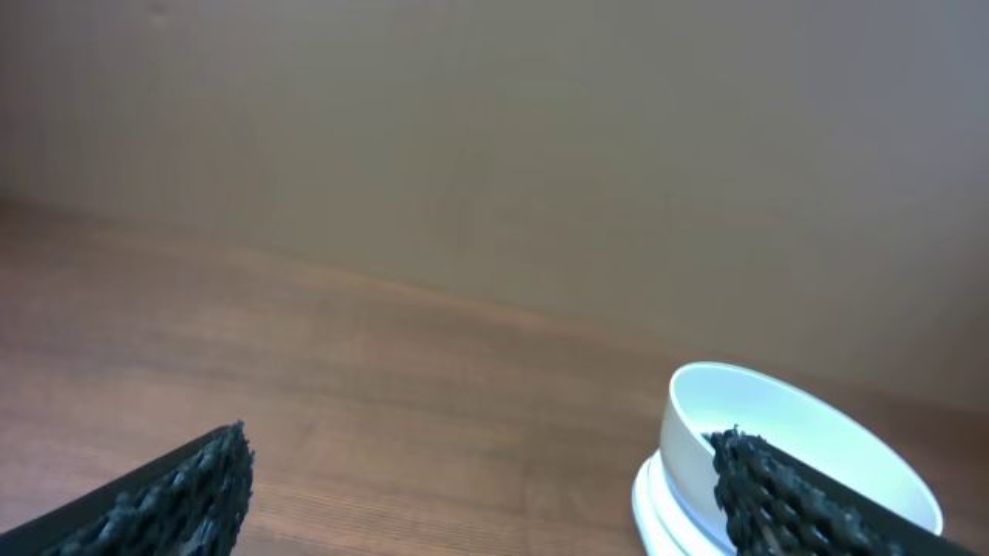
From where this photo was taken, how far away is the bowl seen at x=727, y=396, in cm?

40.6 cm.

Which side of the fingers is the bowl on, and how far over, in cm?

Right 18.8 cm.

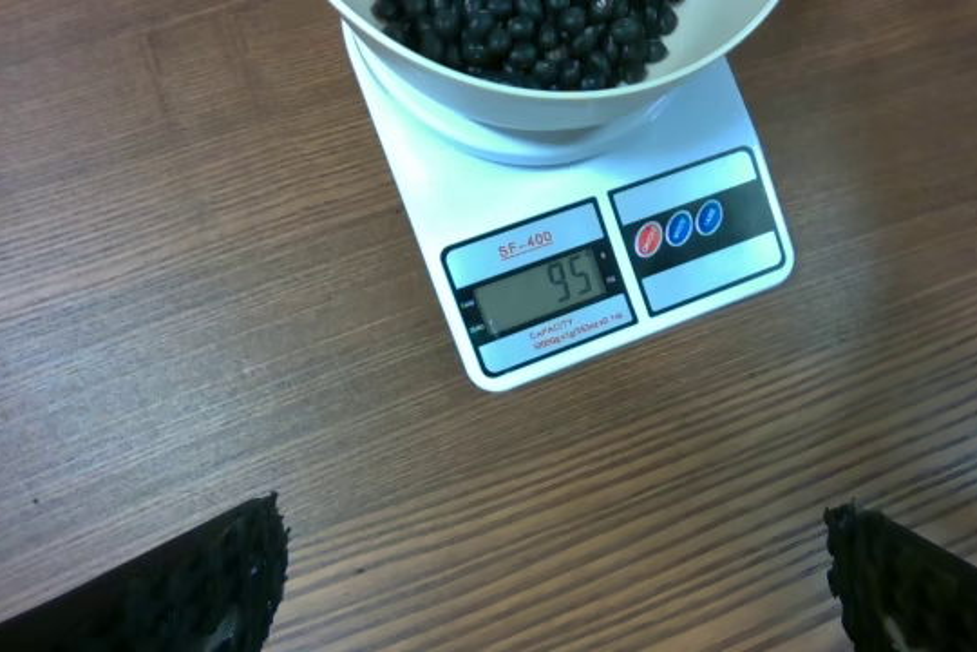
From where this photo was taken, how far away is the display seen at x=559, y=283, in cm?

24.1 cm.

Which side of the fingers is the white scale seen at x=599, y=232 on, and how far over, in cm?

Right 1.2 cm.

